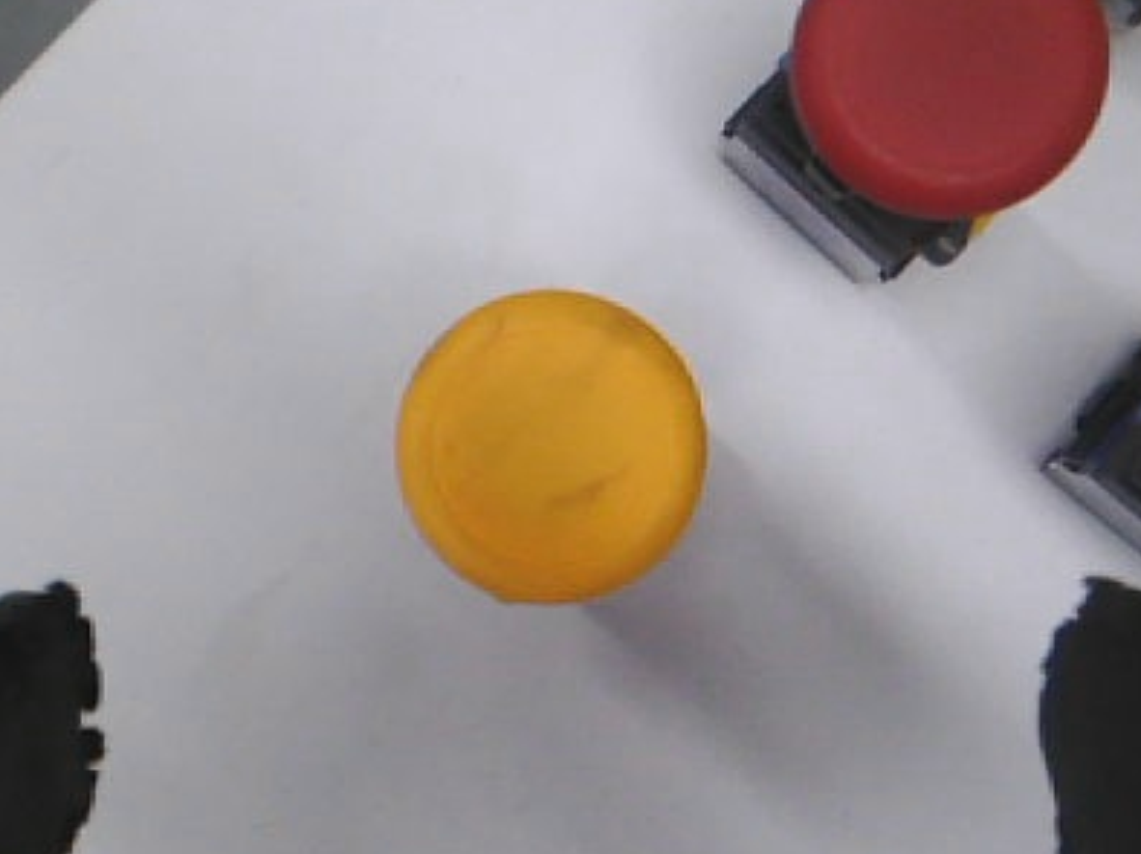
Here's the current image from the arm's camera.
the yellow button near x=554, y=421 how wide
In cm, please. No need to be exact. 4 centimeters
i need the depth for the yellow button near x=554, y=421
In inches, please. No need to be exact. 7 inches
